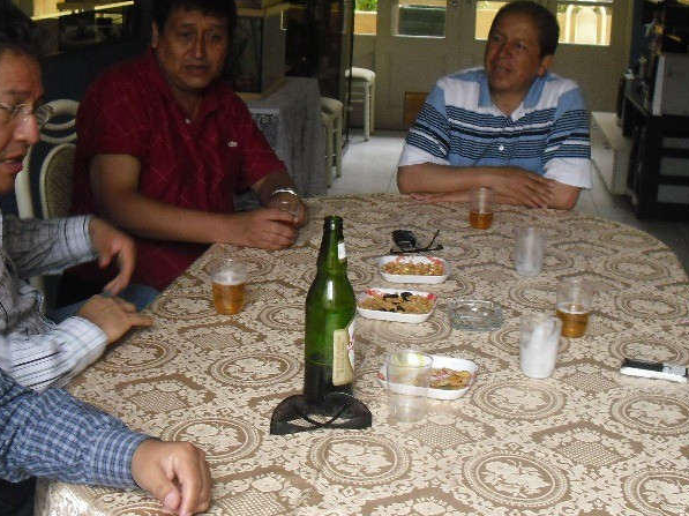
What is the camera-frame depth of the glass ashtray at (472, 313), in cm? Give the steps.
Opposite edges: (447, 313), (503, 316)
Actual span parallel to the image plane ≈ 10.2 cm
Span in pixels = √((503 - 447)² + (316 - 313)²) = 56 px
Focal length ≈ 1070 px
Distance from the camera = focal length × actual span / span in pixels = 1070 × 10.2 / 56 = 194.9 cm
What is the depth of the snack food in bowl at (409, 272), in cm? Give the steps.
Opposite edges: (378, 270), (449, 270)
Actual span parallel to the image plane ≈ 14.6 cm
Span in pixels = 449 - 378 = 71 px
Distance from the camera = focal length × actual span / span in pixels = 1070 × 14.6 / 71 = 220.0 cm
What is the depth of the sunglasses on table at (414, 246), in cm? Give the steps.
Opposite edges: (392, 246), (443, 246)
Actual span parallel to the image plane ≈ 11.8 cm
Span in pixels = 443 - 392 = 51 px
Distance from the camera = focal length × actual span / span in pixels = 1070 × 11.8 / 51 = 247.6 cm
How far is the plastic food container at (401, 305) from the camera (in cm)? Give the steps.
Opposite edges: (357, 302), (434, 308)
Actual span parallel to the image plane ≈ 14.1 cm
Span in pixels = √((434 - 357)² + (308 - 302)²) = 77 px
Distance from the camera = focal length × actual span / span in pixels = 1070 × 14.1 / 77 = 195.9 cm
